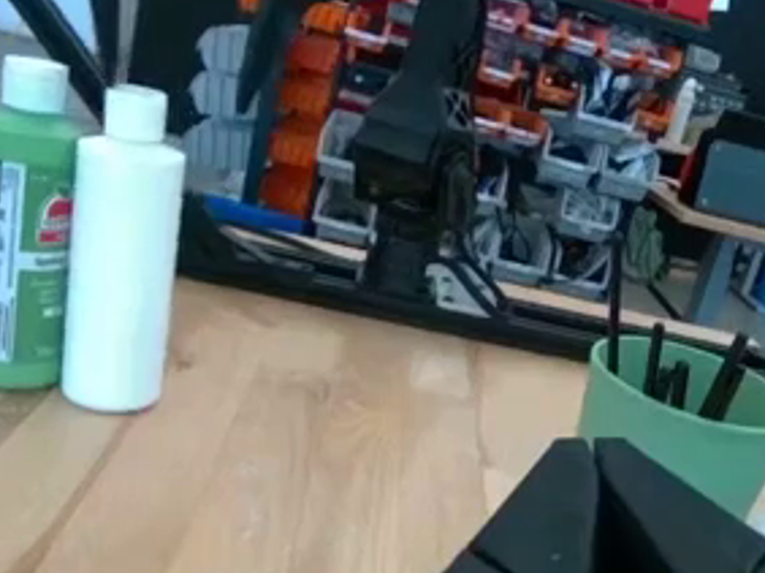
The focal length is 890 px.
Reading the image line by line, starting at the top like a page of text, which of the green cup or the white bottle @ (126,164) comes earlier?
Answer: the white bottle
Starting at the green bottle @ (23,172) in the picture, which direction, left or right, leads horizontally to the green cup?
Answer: right
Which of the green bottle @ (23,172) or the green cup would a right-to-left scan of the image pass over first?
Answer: the green cup
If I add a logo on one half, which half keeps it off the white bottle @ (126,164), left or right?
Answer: right
